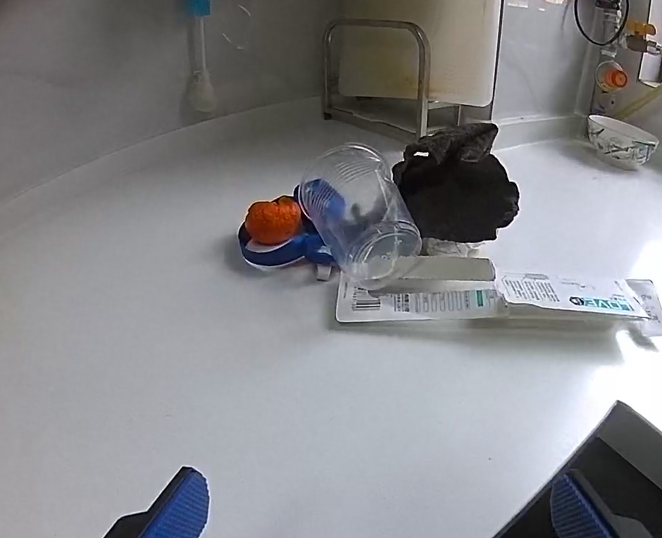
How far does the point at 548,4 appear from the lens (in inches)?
18.97

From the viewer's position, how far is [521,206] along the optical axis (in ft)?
1.334

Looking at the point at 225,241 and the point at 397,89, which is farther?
the point at 397,89

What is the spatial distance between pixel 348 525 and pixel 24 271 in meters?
0.405

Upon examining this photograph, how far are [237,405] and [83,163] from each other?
0.461 meters

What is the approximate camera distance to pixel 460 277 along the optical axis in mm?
265

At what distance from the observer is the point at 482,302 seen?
25.0cm

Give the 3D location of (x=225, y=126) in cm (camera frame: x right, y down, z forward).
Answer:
(-15.6, -21.2, 59.8)

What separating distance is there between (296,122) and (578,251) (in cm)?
47.2

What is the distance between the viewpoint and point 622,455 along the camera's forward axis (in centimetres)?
20.6

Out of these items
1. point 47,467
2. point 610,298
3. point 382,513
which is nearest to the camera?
point 382,513

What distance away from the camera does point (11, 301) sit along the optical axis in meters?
0.325

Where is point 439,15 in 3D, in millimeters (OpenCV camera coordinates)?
(116, -311, 441)

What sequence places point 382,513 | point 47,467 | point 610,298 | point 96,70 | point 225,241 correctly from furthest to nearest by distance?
point 96,70 → point 225,241 → point 610,298 → point 47,467 → point 382,513

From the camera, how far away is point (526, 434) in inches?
7.55

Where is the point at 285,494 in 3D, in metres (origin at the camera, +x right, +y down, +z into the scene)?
(-0.023, 0.100, 0.175)

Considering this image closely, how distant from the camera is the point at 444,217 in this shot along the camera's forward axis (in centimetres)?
29.2

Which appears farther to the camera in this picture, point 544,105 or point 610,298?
point 544,105

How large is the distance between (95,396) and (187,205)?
24.8 cm

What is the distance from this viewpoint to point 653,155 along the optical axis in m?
0.583

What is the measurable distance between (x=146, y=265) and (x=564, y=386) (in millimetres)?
328

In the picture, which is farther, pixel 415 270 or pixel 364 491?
pixel 415 270

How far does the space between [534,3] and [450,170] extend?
1.309 feet
